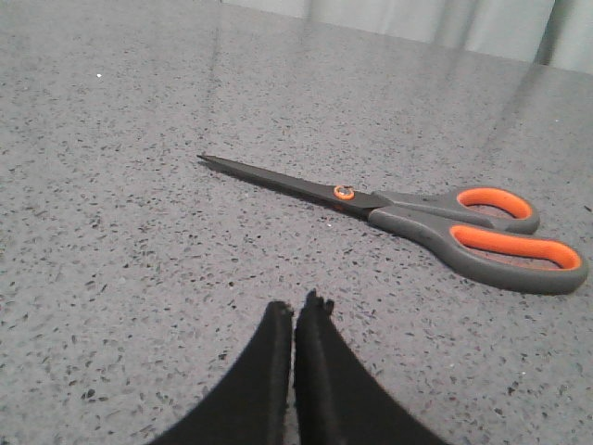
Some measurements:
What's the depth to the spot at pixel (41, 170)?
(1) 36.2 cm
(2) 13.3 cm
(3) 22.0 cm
(3) 22.0 cm
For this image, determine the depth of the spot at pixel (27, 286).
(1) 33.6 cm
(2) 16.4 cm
(2) 16.4 cm
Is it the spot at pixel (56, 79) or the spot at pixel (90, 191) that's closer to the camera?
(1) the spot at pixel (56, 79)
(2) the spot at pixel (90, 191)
(2) the spot at pixel (90, 191)
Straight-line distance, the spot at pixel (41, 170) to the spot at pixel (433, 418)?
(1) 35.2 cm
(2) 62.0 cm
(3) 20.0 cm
(3) 20.0 cm
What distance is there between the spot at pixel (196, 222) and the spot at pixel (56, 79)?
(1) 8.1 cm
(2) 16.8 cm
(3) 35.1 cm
(2) 16.8 cm
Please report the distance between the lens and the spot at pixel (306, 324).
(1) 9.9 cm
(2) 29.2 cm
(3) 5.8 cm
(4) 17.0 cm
(1) 9.9 cm
